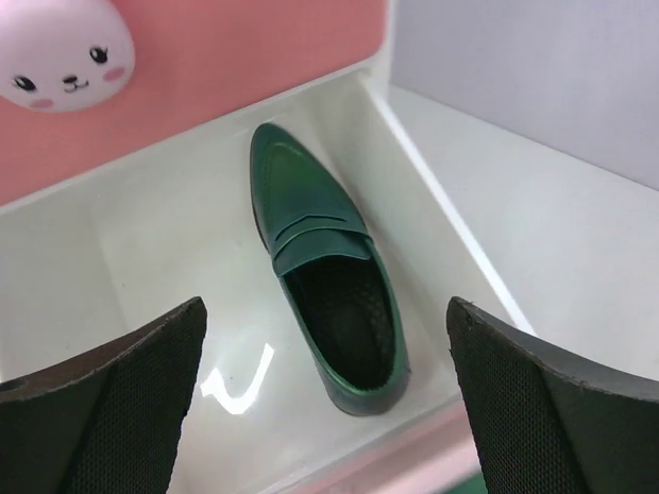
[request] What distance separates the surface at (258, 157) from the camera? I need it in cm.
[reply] Estimated at 39.7 cm.
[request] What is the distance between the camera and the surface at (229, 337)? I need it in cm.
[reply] Around 39.6 cm.
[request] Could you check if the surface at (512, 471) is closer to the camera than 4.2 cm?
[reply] no
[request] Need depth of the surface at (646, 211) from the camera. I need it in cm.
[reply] It's roughly 51.0 cm from the lens.
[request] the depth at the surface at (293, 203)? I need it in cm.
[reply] About 36.2 cm from the camera.
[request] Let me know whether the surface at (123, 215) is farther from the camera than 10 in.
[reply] yes
